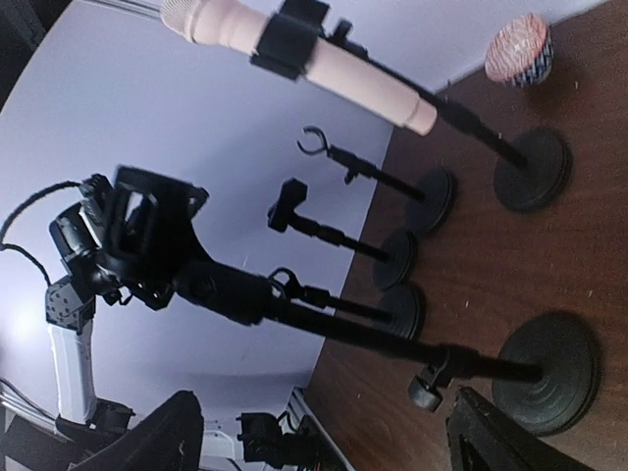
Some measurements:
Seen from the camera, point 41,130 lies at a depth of 562 millimetres.
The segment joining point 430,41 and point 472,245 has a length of 401 millimetres.
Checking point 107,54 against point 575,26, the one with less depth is point 575,26.
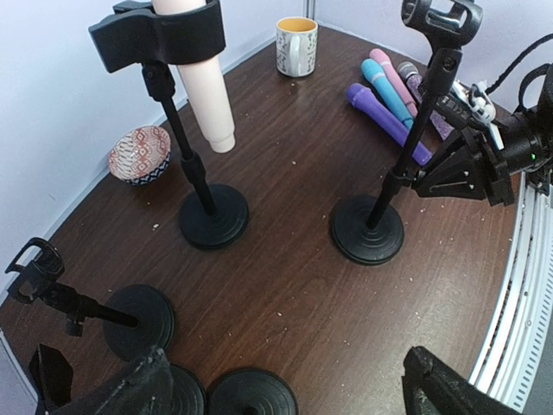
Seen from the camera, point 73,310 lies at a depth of 222 millimetres.
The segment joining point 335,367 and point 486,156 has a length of 301 millimetres.
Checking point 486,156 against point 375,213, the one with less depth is point 486,156.
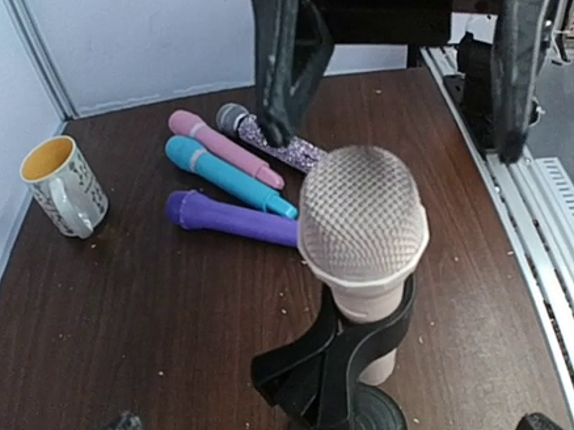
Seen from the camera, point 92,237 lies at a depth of 587 millimetres.
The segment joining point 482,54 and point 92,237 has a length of 595 millimetres.
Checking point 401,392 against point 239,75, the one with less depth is point 401,392.
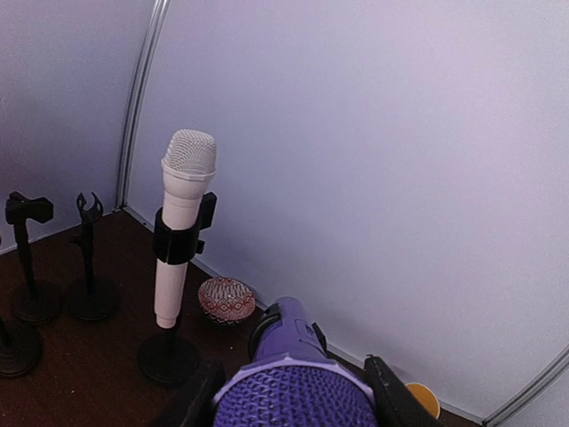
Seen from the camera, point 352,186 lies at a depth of 535 millimetres.
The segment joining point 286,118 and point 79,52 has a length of 485 millimetres.
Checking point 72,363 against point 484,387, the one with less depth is point 72,363.
